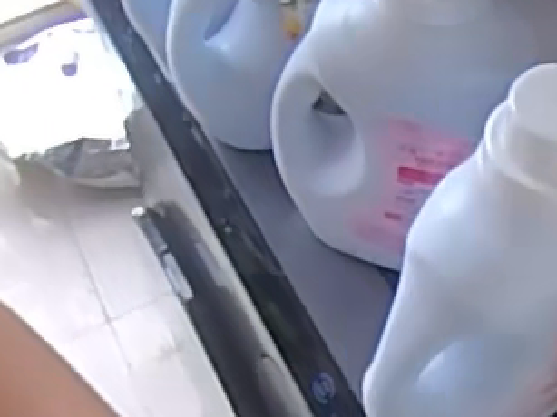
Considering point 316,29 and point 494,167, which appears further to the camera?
point 316,29

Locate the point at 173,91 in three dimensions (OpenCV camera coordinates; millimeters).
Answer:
(-86, -96, 847)

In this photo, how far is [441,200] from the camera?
51.1 cm

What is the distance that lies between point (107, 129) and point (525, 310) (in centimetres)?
142.9

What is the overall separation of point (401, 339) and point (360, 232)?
0.568 feet

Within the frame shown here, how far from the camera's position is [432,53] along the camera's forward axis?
1.795 feet

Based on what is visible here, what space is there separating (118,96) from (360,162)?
49.86 inches

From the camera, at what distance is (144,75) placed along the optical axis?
0.881 m

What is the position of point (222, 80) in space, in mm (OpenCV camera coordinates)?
(-42, -95, 766)

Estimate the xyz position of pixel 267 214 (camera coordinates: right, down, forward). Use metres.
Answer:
(-0.008, 0.004, 0.781)

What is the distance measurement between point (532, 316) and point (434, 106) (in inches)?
5.18

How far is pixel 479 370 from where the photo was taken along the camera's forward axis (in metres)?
0.541

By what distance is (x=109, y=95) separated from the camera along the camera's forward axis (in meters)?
1.867

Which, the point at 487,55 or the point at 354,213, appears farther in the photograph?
the point at 354,213

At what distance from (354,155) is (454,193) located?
14.3 centimetres

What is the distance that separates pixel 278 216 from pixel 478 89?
25.8 cm

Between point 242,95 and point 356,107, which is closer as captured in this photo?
point 356,107

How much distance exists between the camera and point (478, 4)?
521 mm

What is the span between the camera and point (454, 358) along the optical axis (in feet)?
1.749

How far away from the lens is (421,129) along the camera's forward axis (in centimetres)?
58.6

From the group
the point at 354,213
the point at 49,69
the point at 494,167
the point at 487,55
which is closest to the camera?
the point at 494,167

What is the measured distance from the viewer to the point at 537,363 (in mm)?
544

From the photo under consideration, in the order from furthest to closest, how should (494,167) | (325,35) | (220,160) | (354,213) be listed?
1. (220,160)
2. (354,213)
3. (325,35)
4. (494,167)
